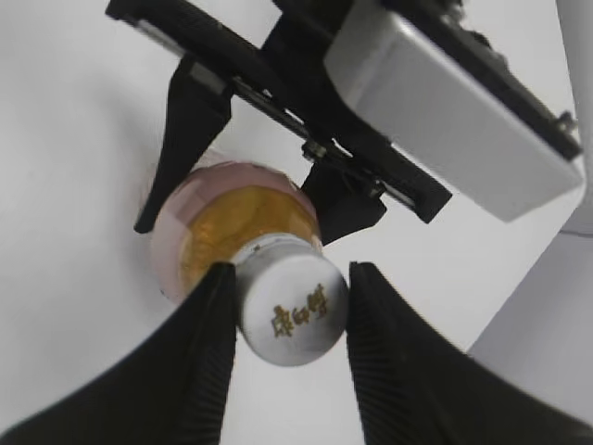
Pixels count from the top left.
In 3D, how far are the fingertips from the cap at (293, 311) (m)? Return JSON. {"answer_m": 0.004}
